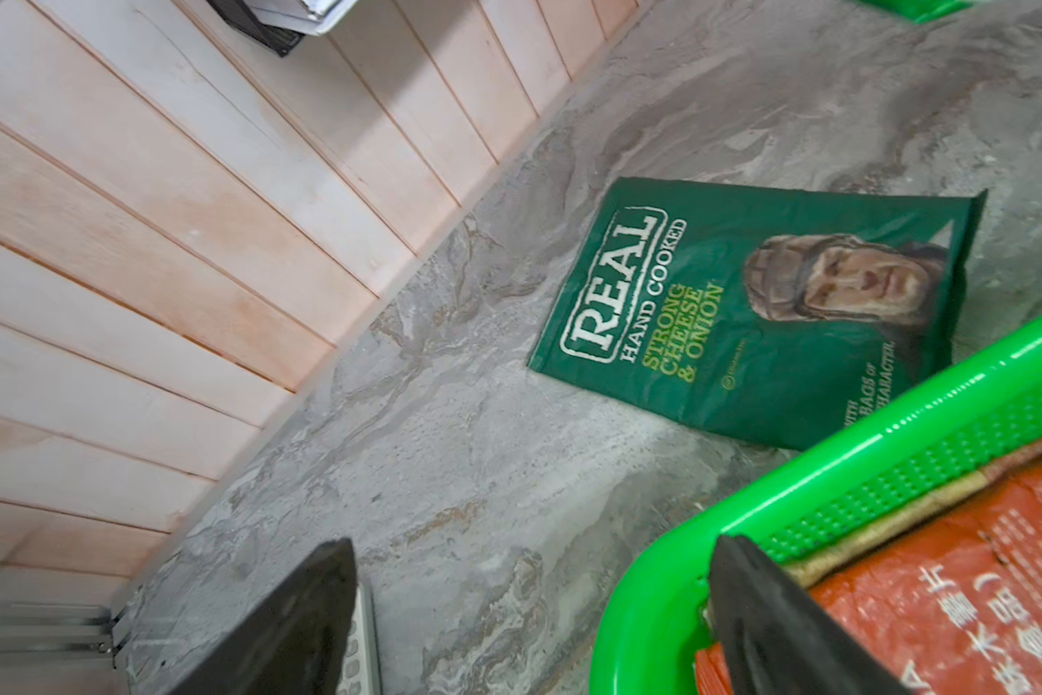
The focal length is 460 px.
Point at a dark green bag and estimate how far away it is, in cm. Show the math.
Location: (752, 312)
Edge pixels: (749, 440), (761, 188)
Size in the image = sqrt((761 - 749)**2 + (440 - 188)**2) = 252 px
Real size ~ 18.1 cm
Depth = focal length * real size / size in the image = 460 * 18.1 / 252 = 33.0 cm
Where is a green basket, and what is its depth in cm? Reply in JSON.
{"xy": [839, 498], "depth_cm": 19.2}
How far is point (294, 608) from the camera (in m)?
0.071
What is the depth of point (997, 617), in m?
0.187
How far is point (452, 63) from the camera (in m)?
0.472
